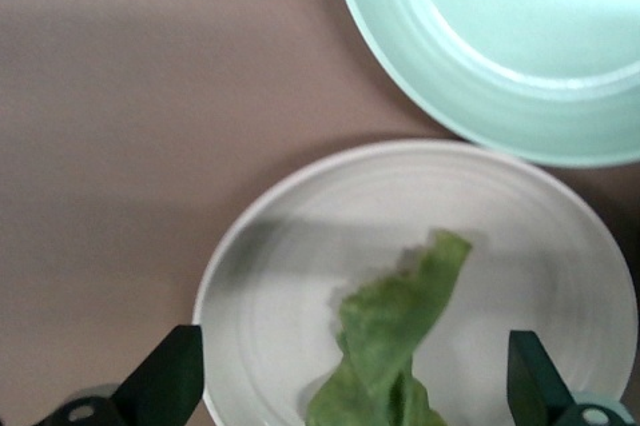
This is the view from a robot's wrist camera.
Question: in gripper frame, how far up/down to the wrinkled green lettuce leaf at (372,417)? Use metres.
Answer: Down: 0.06 m

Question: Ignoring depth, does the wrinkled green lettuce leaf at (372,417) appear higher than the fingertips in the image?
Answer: No

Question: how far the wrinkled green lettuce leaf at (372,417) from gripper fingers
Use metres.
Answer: About 0.08 m

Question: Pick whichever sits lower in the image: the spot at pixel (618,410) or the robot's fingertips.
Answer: The spot at pixel (618,410)

